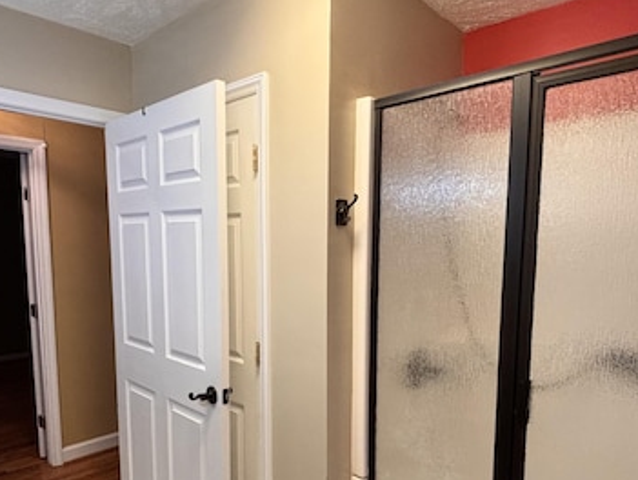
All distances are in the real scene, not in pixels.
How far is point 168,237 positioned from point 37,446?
2370mm

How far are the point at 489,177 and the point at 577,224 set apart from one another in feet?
0.87

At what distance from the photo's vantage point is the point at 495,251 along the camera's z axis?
1.28 metres

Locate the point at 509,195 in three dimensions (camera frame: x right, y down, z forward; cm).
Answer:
(51, -11, 125)

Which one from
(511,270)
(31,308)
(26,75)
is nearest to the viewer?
(511,270)

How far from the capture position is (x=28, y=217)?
2.83 meters

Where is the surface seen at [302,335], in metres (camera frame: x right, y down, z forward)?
(-0.05, 0.34, 1.53)

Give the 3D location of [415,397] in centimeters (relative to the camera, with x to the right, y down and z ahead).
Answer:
(32, 52, 144)

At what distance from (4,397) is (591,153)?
5.00 metres

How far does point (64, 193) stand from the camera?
115 inches

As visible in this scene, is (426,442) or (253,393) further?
(253,393)

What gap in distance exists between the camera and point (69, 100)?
206 cm

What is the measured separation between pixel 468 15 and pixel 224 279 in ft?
4.81

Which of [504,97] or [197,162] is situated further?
[197,162]

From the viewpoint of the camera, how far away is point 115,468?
9.07ft

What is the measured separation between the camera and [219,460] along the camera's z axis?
1.56 metres

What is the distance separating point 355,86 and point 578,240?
2.73 ft

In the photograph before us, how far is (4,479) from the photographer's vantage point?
2.61 metres

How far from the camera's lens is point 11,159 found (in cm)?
504

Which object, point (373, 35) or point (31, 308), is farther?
point (31, 308)

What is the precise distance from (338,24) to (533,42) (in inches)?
37.2

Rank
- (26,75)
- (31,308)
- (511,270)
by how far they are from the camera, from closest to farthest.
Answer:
(511,270) < (26,75) < (31,308)

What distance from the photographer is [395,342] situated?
150 cm
